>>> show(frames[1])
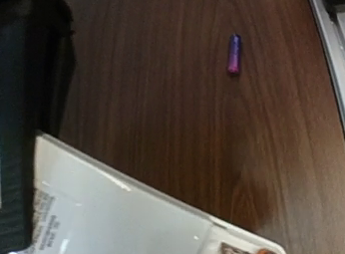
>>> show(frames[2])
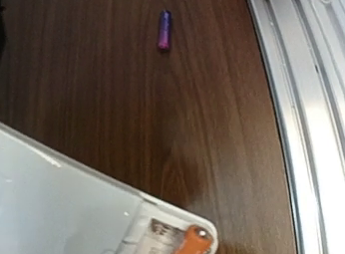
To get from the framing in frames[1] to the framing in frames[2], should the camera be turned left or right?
Right
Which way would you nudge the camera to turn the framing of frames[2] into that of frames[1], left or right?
Left
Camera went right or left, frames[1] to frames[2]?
Right
